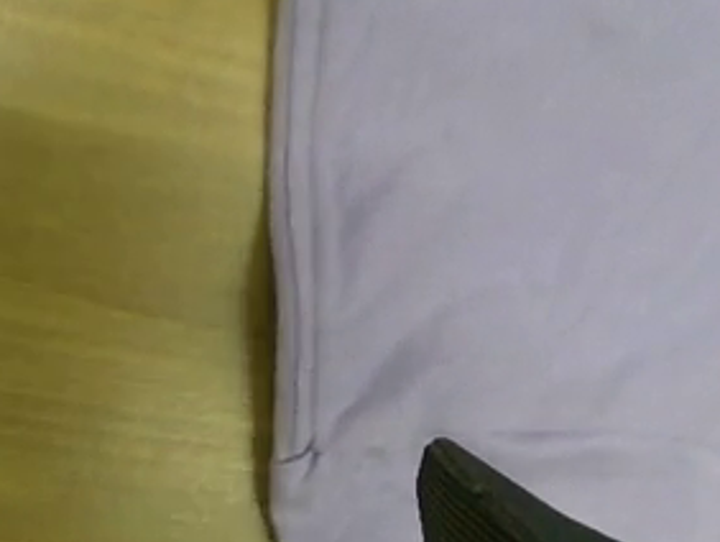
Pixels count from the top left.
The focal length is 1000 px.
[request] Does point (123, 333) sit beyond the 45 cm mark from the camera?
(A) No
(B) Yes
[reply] A
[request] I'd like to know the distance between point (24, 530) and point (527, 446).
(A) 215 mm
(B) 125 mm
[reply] B
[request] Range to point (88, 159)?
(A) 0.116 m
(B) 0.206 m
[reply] B
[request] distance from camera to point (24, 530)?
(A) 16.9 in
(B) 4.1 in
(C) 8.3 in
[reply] C
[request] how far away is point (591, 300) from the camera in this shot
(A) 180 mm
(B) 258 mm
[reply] B
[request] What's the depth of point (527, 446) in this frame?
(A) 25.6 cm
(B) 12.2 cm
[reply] A
